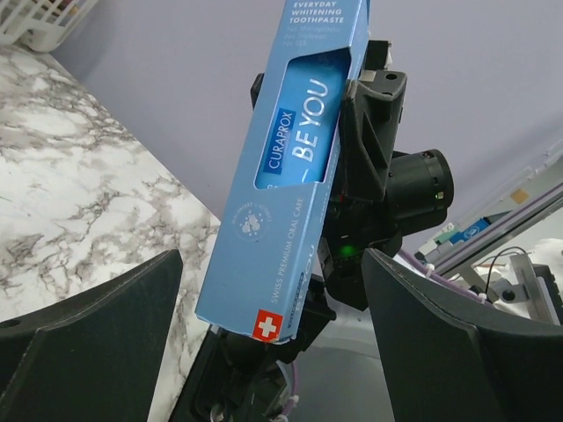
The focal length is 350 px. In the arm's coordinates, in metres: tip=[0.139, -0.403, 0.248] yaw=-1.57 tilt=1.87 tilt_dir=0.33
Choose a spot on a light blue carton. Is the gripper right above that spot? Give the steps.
Light blue carton: pixel (255, 287)
Spot straight below the gripper: (269, 258)
Error right in the image ≈ -0.004 m
Error up in the image ≈ -0.023 m
Image right, in the arm's axes = (cos(yaw), sin(yaw)) = (cos(-1.57), sin(-1.57)) = (0.001, -1.000)
Image up, in the arm's axes = (-sin(yaw), cos(yaw)) = (1.000, 0.001)
Move = error right * image right + error up * image up = -0.004 * (0.001, -1.000) + (-0.023) * (1.000, 0.001) = (-0.023, 0.004) m
Target = tip + move = (0.139, -0.403) + (-0.023, 0.004) = (0.116, -0.399) m
Length of the move = sqrt((-0.023)^2 + 0.004^2) = 0.023 m
Lined up (within 0.02 m)? 0.023 >= 0.02, so no
